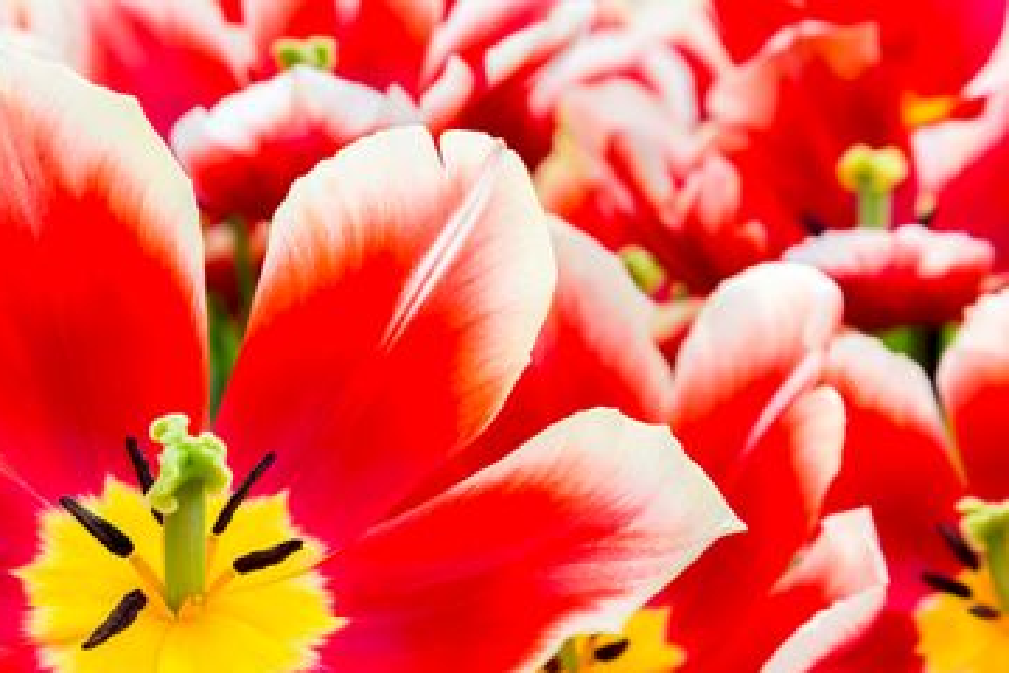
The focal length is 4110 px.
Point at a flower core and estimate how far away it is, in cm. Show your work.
Position in the image: (183, 640)
Edges: (32, 607), (332, 609)
Span in pixels = sqrt((332 - 32)^2 + (609 - 607)^2) = 300 px
True span ≈ 3.4 cm
Depth = focal length * true span / span in pixels = 4110 * 3.4 / 300 = 46.6 cm
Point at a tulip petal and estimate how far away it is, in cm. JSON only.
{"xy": [49, 264], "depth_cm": 46.3}
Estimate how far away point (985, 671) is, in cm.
53.0
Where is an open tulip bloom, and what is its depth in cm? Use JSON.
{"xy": [177, 539], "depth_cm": 46.4}
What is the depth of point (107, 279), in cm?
46.6
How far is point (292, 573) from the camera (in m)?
0.47
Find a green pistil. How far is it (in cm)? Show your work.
Position in the image: (186, 500)
Edges: (177, 607), (186, 419)
Span in pixels = sqrt((186 - 177)^2 + (607 - 419)^2) = 188 px
True span ≈ 2.1 cm
Depth = focal length * true span / span in pixels = 4110 * 2.1 / 188 = 45.9 cm
